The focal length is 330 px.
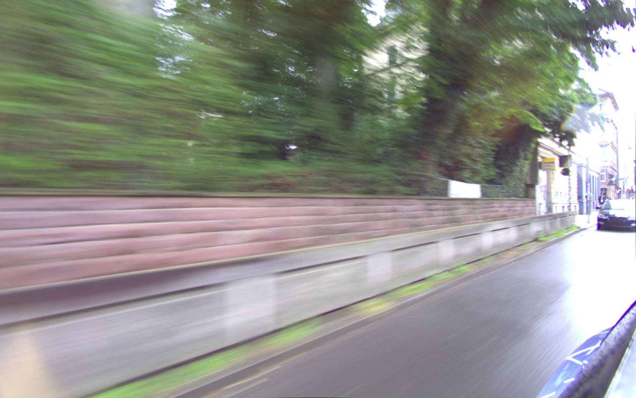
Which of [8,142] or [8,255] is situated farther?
[8,142]

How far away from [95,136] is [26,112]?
2.47 ft

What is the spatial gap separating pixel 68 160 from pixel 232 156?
299 cm

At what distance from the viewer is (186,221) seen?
4.69 m

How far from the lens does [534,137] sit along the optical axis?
18287 millimetres

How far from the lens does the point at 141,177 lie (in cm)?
526

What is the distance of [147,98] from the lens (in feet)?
15.7

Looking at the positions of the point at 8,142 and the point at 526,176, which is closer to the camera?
the point at 8,142

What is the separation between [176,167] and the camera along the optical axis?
5.12 metres

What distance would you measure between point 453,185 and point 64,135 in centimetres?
1105

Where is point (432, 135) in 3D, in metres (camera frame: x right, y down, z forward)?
(3.73, -1.78, 10.30)

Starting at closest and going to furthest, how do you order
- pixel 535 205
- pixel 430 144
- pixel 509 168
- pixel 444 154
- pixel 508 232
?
pixel 508 232 < pixel 430 144 < pixel 444 154 < pixel 509 168 < pixel 535 205

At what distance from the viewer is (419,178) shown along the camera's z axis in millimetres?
10524

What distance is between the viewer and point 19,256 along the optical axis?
3437mm

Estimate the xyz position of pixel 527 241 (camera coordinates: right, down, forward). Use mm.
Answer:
(6237, 1317, 9613)

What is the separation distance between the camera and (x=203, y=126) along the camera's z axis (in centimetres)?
614

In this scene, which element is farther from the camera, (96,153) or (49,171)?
(96,153)

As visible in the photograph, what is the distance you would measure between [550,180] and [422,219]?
57.0 feet

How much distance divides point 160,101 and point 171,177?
3.59ft

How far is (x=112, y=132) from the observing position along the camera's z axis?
14.7ft

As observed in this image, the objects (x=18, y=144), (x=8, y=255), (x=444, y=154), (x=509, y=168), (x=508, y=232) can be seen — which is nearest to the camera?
(x=8, y=255)

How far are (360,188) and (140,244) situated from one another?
5.85m

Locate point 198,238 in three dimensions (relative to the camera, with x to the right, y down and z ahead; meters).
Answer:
(-1.67, 0.61, 4.78)
